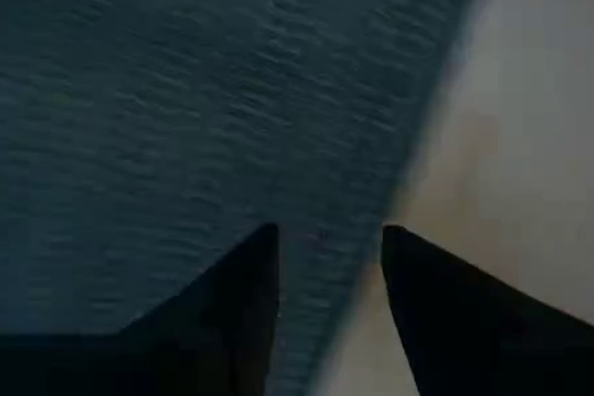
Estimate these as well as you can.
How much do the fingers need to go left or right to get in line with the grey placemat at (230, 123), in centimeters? 3.0 cm to the left, more or less.
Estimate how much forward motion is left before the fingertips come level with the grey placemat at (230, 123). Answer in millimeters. 46 mm in the pointing direction.
